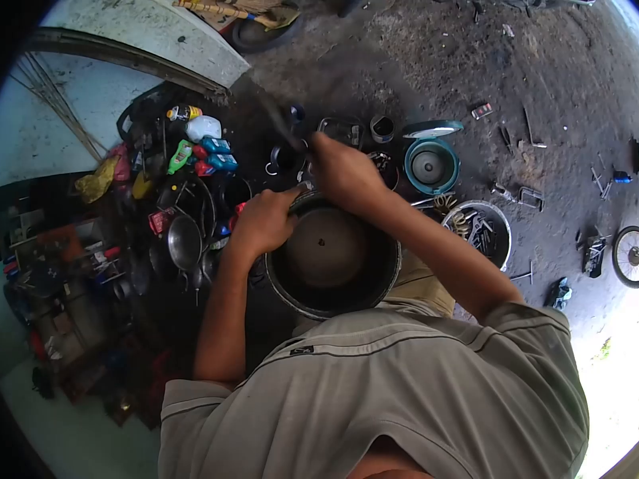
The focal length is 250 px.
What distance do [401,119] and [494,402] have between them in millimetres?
1341

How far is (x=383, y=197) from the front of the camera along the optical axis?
328mm

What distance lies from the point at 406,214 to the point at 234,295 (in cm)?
27.5

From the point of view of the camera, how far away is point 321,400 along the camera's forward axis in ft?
0.614

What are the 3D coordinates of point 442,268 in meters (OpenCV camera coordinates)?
(0.177, 0.041, 0.323)

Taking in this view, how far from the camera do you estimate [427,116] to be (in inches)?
44.56

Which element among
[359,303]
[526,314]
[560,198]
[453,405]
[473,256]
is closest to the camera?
[453,405]

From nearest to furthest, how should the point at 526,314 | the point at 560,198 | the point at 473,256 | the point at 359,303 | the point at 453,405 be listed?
the point at 453,405 → the point at 526,314 → the point at 473,256 → the point at 359,303 → the point at 560,198

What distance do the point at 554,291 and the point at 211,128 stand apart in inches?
99.88

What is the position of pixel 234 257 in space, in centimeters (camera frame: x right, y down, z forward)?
(-12.4, 2.5, 34.0)

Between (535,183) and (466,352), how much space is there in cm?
149.7

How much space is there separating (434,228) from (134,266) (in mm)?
2264

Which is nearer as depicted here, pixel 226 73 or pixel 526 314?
pixel 526 314

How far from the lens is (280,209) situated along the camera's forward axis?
36.2cm

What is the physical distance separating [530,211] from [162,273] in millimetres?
2649

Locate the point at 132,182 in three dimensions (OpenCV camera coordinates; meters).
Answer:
(-1.502, -0.462, 1.487)

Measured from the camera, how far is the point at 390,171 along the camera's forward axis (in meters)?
1.197

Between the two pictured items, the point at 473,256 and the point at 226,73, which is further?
the point at 226,73

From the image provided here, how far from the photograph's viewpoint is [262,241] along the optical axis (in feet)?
1.153

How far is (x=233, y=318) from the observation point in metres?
0.352

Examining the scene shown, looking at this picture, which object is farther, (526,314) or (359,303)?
(359,303)

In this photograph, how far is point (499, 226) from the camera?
110.2 cm

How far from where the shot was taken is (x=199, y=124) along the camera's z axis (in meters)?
1.216
